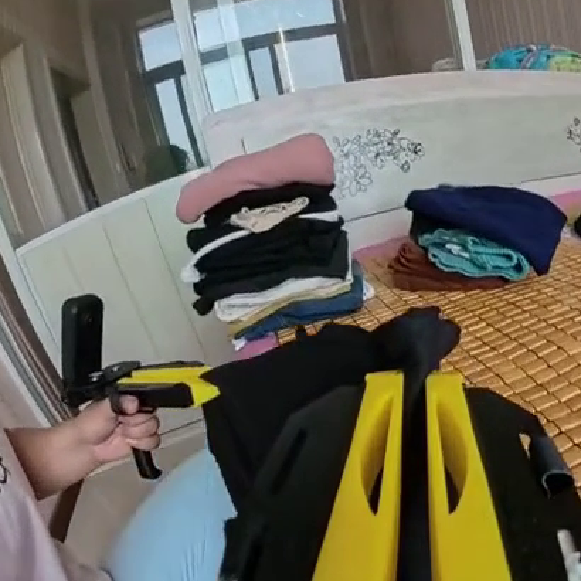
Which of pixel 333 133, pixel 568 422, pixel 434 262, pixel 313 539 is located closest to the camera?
pixel 313 539

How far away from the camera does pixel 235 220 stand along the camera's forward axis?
88.1 cm

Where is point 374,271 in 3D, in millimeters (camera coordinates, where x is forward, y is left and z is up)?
(1111, -233, 57)

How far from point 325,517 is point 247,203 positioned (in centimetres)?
84.9

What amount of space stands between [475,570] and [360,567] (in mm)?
20

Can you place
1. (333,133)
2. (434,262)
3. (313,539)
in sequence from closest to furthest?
(313,539) < (434,262) < (333,133)

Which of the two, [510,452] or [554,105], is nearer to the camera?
[510,452]

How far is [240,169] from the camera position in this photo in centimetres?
86.8

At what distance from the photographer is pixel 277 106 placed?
4.119ft

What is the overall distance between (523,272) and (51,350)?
1629 millimetres

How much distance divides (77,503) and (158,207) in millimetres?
1370

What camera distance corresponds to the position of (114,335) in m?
1.506

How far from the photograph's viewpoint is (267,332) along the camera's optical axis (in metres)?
0.939

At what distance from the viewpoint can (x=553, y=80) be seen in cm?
125.8

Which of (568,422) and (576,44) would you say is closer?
(568,422)

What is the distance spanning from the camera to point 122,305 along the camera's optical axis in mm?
1491

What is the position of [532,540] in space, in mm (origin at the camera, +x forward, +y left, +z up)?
(51, -41, -43)

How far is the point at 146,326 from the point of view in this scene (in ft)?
4.991

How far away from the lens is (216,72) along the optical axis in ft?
4.301

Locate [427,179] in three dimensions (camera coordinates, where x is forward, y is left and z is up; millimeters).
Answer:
(1317, -452, 398)

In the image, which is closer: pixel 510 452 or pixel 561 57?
pixel 510 452

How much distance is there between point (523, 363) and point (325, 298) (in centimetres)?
46.0

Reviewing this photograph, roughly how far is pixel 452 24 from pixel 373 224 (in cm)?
86.0
